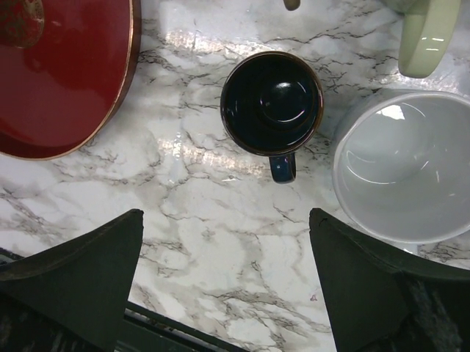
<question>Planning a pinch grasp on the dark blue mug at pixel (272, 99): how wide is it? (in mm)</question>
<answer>Roughly 62mm.</answer>
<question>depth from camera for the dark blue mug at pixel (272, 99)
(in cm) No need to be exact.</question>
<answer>Roughly 24cm.</answer>
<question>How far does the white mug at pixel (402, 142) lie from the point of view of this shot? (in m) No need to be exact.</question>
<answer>Roughly 0.23m.</answer>
